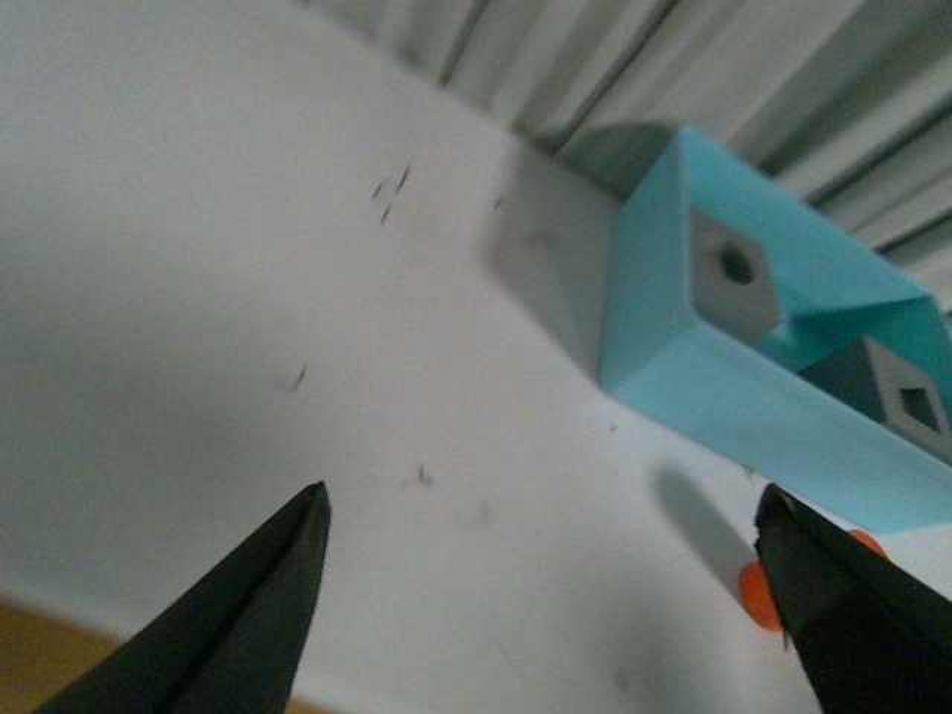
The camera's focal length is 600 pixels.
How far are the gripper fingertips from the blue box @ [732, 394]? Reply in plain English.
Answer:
Measured from the fingertips, the blue box @ [732, 394] is 0.345m away.
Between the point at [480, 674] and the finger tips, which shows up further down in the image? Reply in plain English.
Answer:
In the image, the point at [480, 674] appears further down.
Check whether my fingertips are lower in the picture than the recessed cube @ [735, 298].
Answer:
Yes.
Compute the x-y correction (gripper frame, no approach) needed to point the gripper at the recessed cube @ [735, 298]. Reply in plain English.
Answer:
The alignment correction needed for the recessed cube @ [735, 298] in gripper coordinates is 0.182m right and 0.104m down.
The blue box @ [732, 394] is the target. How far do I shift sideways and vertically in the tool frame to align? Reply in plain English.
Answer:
To line the gripper up with the blue box @ [732, 394] in its own frame, it should move 0.167m right and 0.149m down.
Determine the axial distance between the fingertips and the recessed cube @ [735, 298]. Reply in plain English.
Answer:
Along the gripper's pointing direction, the recessed cube @ [735, 298] lies ahead of the fingertips by 0.323m.
